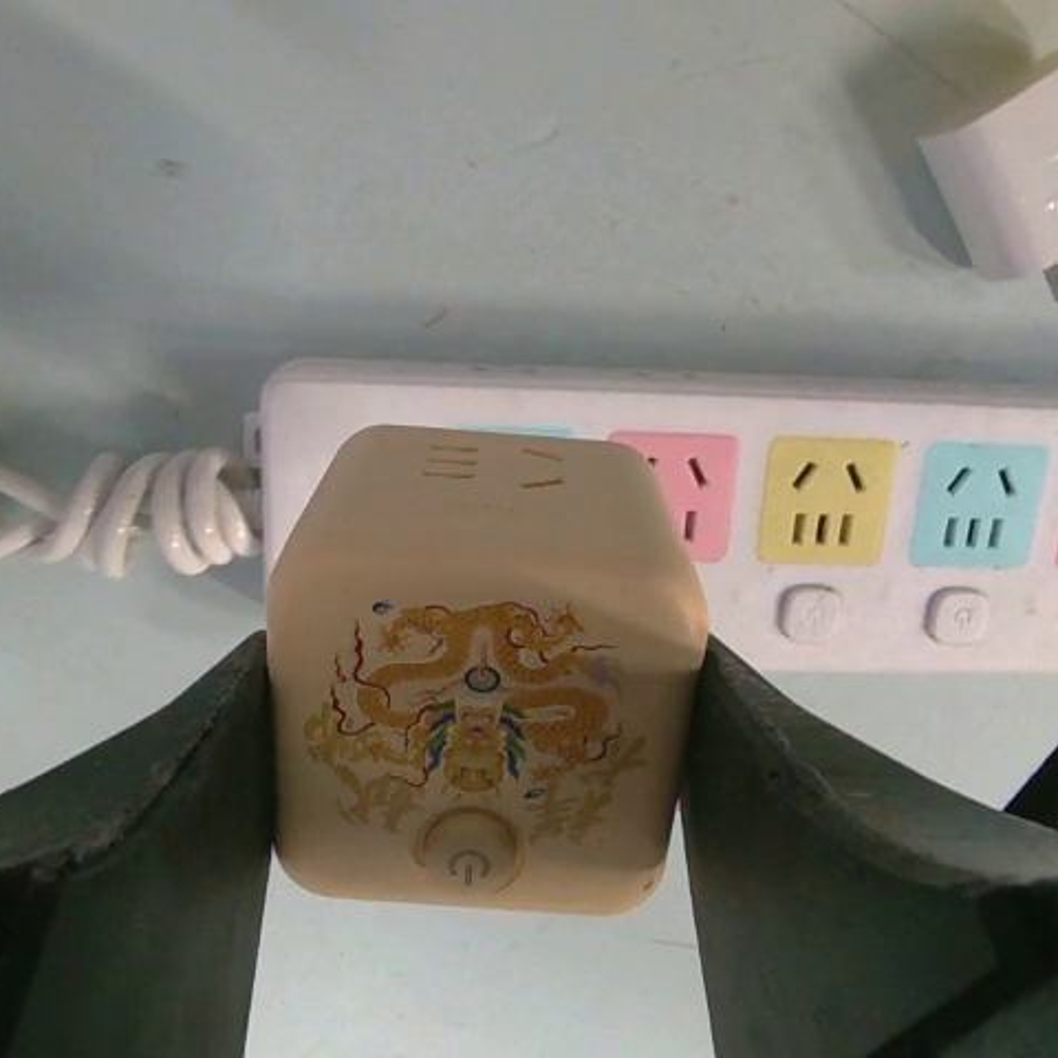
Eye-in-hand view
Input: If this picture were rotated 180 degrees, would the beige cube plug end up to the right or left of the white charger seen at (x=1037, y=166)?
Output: Right.
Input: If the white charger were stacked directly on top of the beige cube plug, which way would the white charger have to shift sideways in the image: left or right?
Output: Left.
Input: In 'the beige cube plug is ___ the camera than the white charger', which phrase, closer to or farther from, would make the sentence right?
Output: Closer to.
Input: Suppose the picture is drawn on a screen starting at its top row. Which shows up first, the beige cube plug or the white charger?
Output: The white charger.
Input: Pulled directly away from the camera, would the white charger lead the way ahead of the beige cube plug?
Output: Yes.
